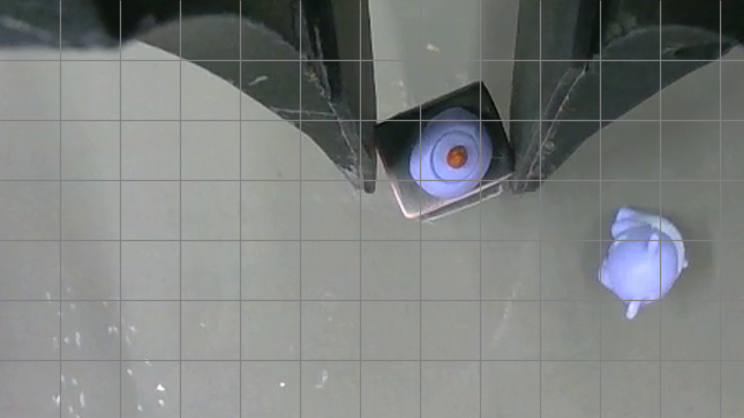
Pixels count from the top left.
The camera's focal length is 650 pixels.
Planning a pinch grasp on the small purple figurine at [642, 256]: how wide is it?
1.7 cm
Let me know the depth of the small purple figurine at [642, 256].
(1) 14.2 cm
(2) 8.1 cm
(1) 14.2 cm
